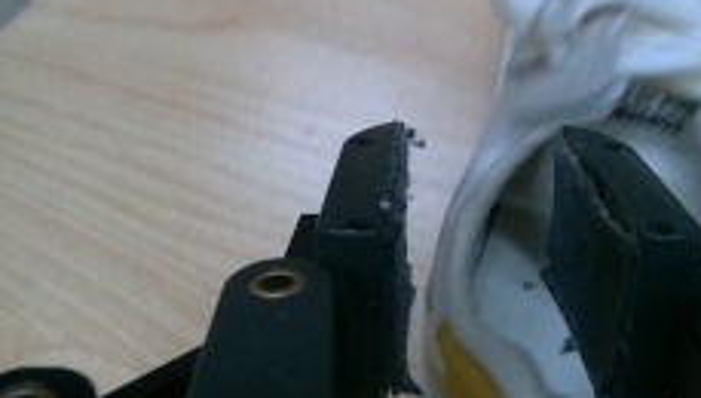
Operator: Quick one: pixel (114, 319) or pixel (693, 286), which is farther out from the camera?
Robot: Pixel (114, 319).
Operator: Which of the two, pixel (626, 176) or pixel (93, 344), is further from the camera?
Robot: Pixel (93, 344).
Operator: How much distance separates the camera from pixel (497, 29), in centimeters?
Robot: About 18.3 cm.
Operator: What's the camera's distance to pixel (71, 136), in centimeters?
Robot: About 18.7 cm.
Operator: Estimate how far from the lens pixel (78, 154) is. [centimeters]
Robot: About 18.5 cm.
Operator: I need the actual distance from pixel (626, 176) to pixel (114, 319), not the on-screen one. [centimeters]
Robot: About 12.8 cm.
Operator: What is the true 3D distance from pixel (78, 154) to pixel (693, 286), in centimeters?
Robot: About 16.0 cm.
